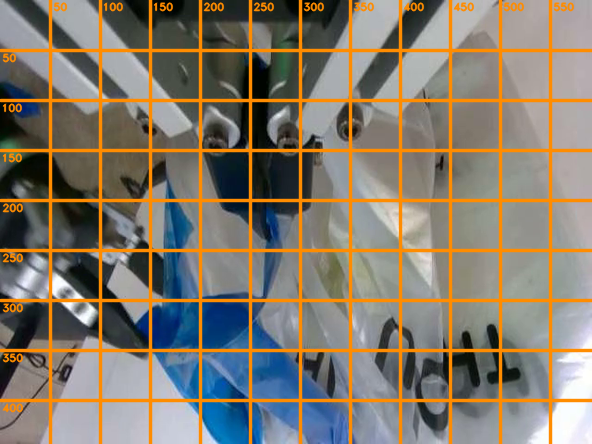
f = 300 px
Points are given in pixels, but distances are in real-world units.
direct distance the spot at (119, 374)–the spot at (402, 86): 50.2 cm.
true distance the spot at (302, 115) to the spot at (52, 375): 204.5 cm.
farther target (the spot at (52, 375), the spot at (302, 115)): The spot at (52, 375).
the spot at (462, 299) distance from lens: 22.4 cm.
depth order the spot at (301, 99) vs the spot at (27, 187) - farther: The spot at (27, 187).
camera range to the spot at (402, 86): 7.2 cm.
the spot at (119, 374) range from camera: 43.8 cm.
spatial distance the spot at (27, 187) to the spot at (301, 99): 22.6 cm.
